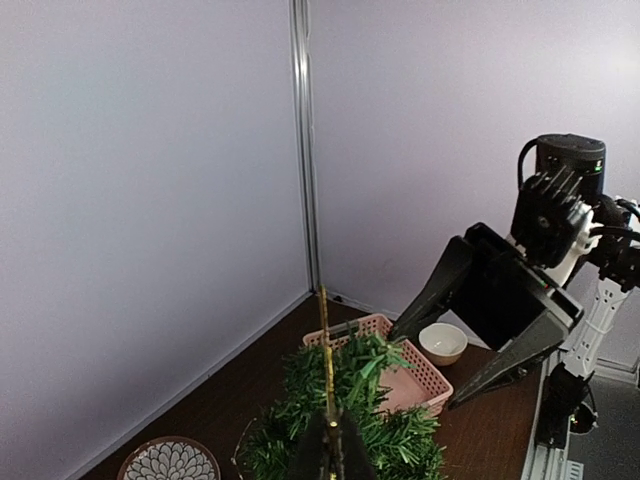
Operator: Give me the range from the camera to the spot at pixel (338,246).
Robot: It's roughly 100.1 cm from the lens.
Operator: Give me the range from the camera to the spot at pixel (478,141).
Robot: It's roughly 66.8 cm from the lens.
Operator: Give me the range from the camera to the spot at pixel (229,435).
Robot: It's roughly 59.2 cm from the lens.
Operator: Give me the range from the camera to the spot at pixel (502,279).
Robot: It's roughly 20.0 cm from the lens.
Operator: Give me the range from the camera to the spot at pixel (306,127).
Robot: It's roughly 88.2 cm from the lens.
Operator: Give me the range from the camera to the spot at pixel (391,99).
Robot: It's roughly 73.9 cm from the lens.
